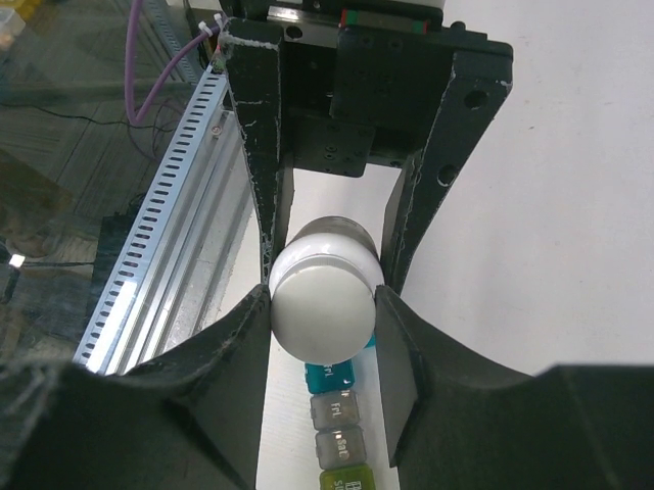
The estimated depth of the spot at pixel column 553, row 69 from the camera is 0.452 meters.
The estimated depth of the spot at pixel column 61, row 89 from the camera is 0.518 meters.
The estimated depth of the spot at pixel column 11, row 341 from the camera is 0.397 meters.
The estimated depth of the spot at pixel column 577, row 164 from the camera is 0.407 meters.
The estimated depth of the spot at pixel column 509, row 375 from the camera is 0.070 meters.
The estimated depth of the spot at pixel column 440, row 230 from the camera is 0.395 meters.
